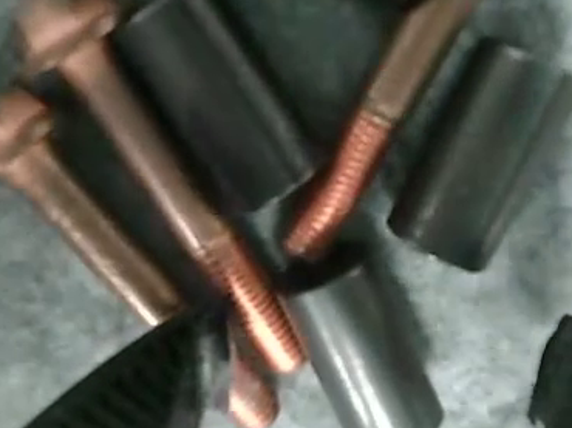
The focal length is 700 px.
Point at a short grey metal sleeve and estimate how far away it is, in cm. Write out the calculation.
Position in the image: (370, 370)
Opposite edges: (317, 376), (407, 337)
Span in the image = √((407 - 317)² + (376 - 337)²) = 98 px
Actual span ≈ 1.7 cm
Distance = focal length · actual span / span in the image = 700 · 1.7 / 98 = 12.1 cm
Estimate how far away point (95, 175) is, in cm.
11.8
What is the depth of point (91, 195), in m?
0.116
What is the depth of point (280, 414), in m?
0.132
